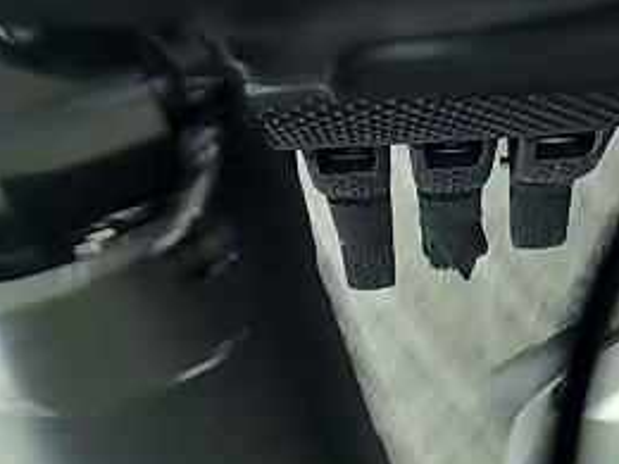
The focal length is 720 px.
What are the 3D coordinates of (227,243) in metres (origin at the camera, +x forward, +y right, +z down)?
(0.065, -0.007, 0.001)

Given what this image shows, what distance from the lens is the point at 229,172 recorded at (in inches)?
2.59

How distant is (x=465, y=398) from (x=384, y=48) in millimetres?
599

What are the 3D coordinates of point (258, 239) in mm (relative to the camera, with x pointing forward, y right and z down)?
(67, -5, 1)

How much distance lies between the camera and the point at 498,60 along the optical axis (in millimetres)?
62

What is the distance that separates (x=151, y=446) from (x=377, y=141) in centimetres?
4.2

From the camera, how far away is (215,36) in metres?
0.061

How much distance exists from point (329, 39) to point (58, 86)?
0.076 feet

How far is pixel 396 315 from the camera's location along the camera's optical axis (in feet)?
2.136

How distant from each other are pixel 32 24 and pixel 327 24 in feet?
0.077

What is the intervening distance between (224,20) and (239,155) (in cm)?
1.3

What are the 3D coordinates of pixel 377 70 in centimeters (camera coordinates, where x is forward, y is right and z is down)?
(6.3, 0.6, -1.4)

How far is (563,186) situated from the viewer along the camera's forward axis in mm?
125

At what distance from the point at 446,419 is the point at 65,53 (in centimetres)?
61.2

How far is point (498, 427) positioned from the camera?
23.90 inches

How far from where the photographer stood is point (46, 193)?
0.065 m

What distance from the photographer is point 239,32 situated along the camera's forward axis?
0.060 meters

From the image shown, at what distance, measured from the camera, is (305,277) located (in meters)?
0.072
